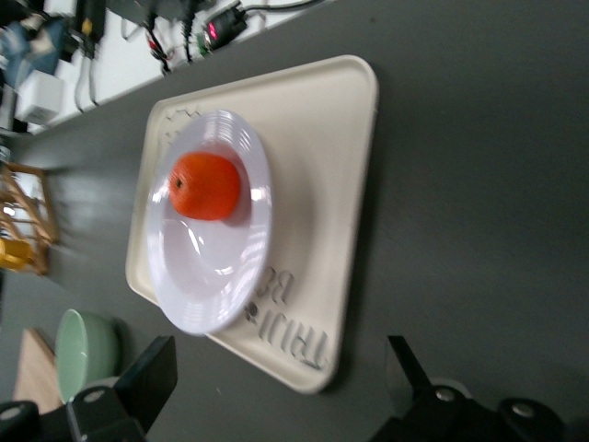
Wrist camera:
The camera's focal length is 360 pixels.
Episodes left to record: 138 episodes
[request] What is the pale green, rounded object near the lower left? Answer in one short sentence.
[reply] It is a pale green bowl or cup.
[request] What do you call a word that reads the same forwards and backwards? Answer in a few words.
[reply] A palindrome
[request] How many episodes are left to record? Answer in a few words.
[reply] 138 episodes
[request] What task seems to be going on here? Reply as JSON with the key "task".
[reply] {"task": "handling a piece of fruit on a plate"}
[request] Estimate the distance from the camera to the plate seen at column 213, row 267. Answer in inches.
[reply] ~15.3 inches
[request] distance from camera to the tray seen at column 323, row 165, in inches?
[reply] ~11.7 inches
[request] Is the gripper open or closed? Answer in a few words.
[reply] It is open.
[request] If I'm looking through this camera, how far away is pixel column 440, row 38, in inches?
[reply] ~9.5 inches
